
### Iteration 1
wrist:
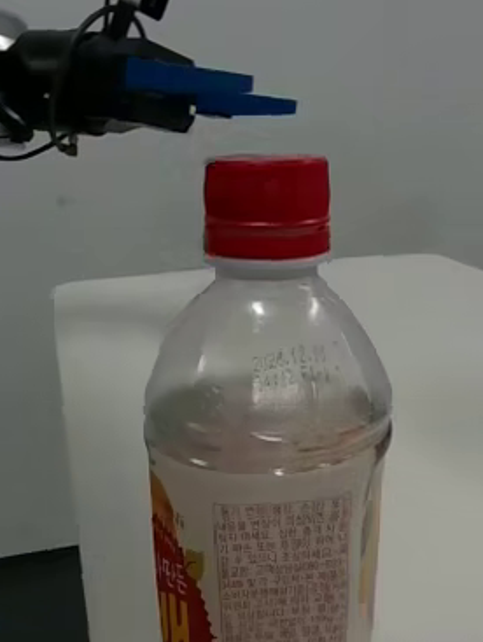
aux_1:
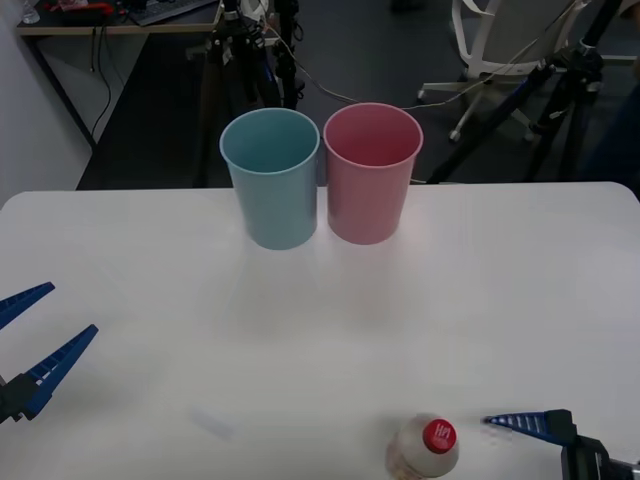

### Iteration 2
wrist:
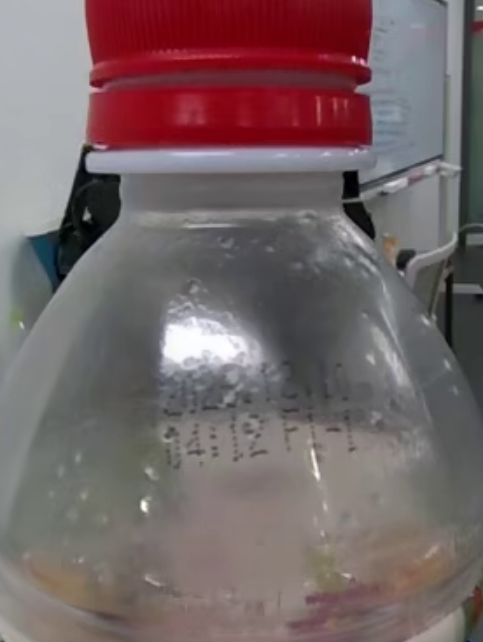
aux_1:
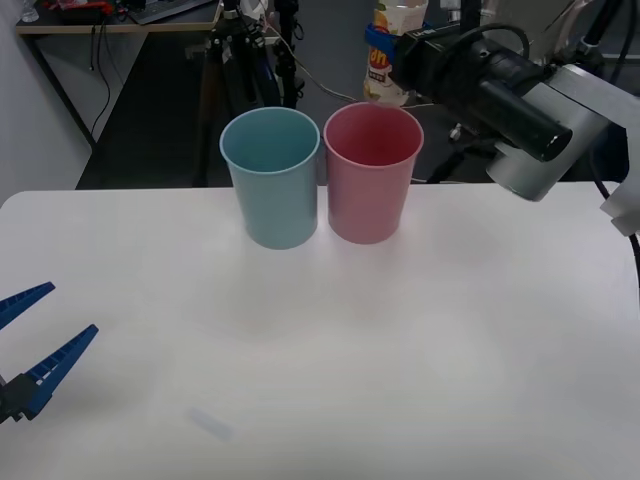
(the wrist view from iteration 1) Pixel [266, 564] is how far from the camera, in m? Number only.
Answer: 0.17
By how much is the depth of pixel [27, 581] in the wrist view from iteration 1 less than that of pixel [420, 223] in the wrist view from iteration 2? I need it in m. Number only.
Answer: 2.91
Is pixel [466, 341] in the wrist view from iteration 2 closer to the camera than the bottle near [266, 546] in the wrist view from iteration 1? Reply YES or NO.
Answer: NO.
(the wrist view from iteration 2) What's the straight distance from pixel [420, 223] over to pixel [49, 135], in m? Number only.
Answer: 3.04
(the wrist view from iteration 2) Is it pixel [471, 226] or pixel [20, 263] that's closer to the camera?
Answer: pixel [20, 263]
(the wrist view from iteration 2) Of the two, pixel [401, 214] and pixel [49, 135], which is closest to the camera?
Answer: pixel [49, 135]
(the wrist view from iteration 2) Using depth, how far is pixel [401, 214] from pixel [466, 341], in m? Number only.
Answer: 0.83
